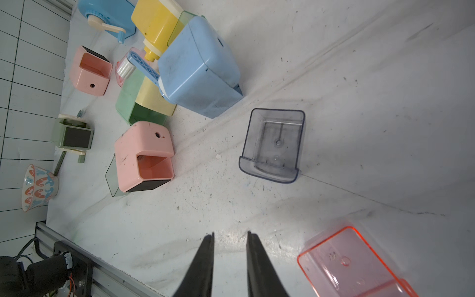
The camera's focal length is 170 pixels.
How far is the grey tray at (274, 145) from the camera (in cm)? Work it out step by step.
True span ≈ 6.0 cm
Edges: (244, 141), (300, 147)
Apparent span = √((300 - 244)² + (147 - 141)²) = 56 px
Distance from the camera = focal length · true span / apparent span = 170 · 6.0 / 56 = 18.2 cm
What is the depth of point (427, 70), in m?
0.127
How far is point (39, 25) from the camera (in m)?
0.555
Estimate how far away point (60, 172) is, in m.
0.480
